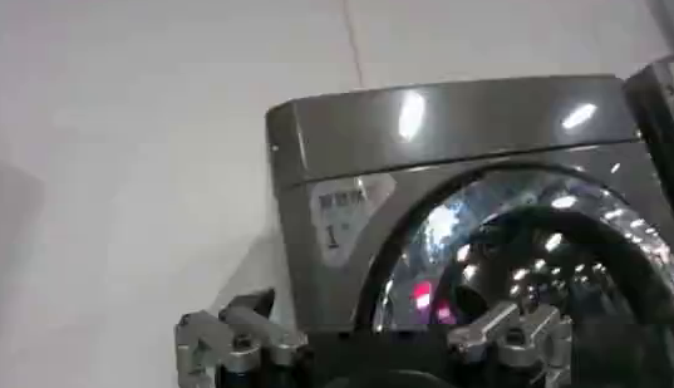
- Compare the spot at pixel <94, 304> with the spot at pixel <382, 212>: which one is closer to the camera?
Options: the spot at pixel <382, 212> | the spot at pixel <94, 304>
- the spot at pixel <382, 212>
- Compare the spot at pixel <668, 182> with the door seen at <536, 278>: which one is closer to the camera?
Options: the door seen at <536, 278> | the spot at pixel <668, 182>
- the door seen at <536, 278>
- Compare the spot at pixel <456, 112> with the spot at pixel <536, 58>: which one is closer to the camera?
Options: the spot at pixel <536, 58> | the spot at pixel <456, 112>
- the spot at pixel <456, 112>
